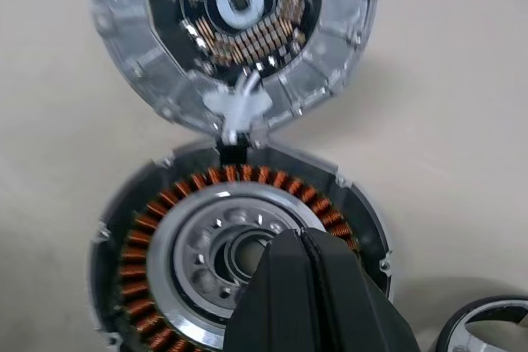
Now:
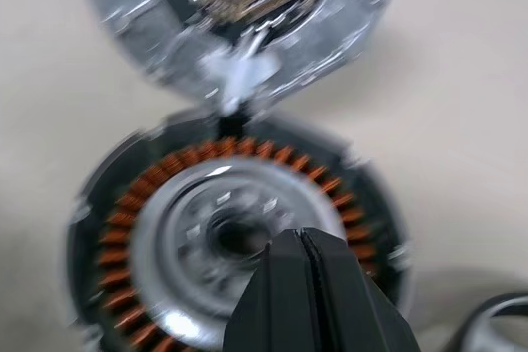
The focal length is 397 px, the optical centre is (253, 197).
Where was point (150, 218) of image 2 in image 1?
[164, 237]
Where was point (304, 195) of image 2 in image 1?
[299, 214]
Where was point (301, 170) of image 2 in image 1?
[294, 193]
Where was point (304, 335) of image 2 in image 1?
on the gripper
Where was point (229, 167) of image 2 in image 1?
[231, 191]
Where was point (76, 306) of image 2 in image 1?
[98, 316]
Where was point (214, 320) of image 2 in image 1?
[221, 325]
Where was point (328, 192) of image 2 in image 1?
[320, 211]
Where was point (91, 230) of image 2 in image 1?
[112, 249]
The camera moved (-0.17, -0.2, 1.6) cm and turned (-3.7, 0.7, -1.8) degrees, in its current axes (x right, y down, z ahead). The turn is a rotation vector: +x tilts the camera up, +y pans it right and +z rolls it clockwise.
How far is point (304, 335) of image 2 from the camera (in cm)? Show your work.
Same point in image 1: it moves with the camera, so can't triangulate
Estimated depth ≈ 6.0 cm
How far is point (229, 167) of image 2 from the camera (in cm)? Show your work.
Same point in image 1: (231, 191)
Lens distortion: small
Without the rotation = (231, 191) rotated by (3.7, -0.7, 1.8) degrees = (227, 165)
Parallax in x = 227 − 229 = -2 px, too small to triangulate
Estimated depth ≈ 12.4 cm
